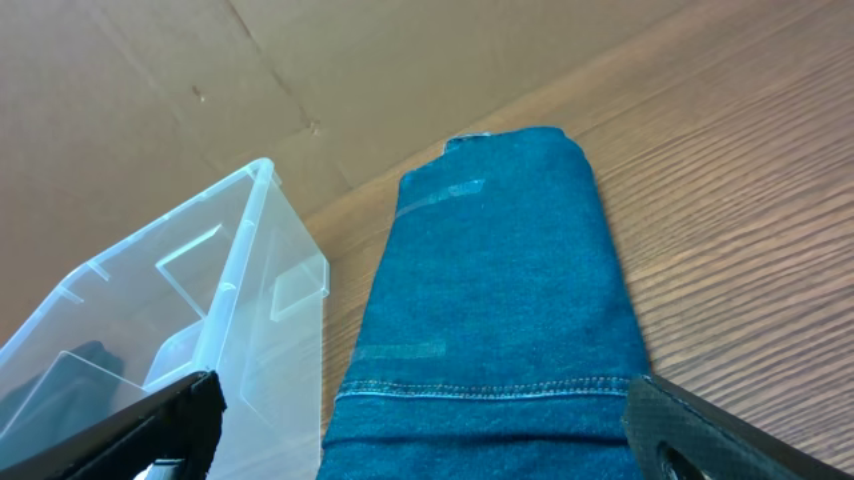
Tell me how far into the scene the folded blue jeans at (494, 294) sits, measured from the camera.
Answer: approx. 278 mm
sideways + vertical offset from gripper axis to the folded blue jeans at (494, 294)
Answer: 45 mm to the right, 77 mm down
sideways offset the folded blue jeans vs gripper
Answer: 45 mm to the right
